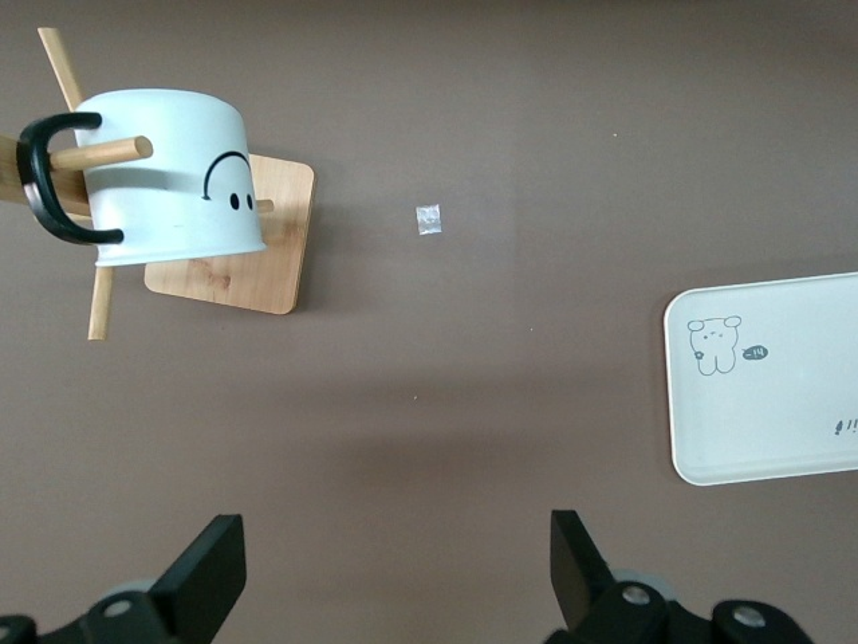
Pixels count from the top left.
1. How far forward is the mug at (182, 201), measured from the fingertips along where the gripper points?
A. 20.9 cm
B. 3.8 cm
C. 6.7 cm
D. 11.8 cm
D.
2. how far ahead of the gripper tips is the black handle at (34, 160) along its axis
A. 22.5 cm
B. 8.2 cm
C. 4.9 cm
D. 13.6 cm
B.
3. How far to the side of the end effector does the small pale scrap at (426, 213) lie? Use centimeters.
0.3 cm right
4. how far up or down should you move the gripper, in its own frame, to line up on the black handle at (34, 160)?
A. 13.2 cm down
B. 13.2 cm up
B.
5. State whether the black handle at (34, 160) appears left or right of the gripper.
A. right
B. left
B.
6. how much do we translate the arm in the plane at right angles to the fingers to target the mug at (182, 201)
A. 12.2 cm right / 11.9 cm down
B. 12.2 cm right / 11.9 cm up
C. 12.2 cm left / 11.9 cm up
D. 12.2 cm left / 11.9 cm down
C.
